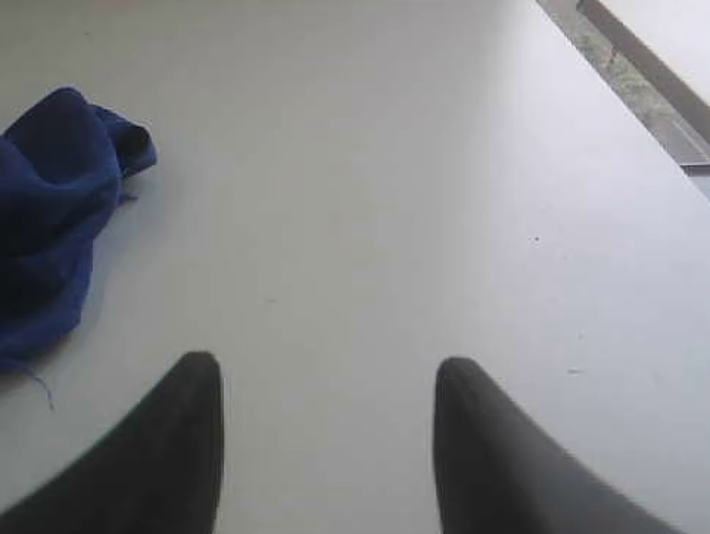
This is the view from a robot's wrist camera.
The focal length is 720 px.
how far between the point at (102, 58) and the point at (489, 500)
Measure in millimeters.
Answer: Around 557 millimeters, point to point.
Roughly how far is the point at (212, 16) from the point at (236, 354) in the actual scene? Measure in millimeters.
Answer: 411 millimeters or so.
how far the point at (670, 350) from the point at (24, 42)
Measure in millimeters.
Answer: Approximately 531 millimeters.
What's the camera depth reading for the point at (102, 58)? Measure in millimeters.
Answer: I'd estimate 565 millimeters.
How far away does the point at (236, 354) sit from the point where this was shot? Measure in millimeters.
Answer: It's 331 millimeters away.
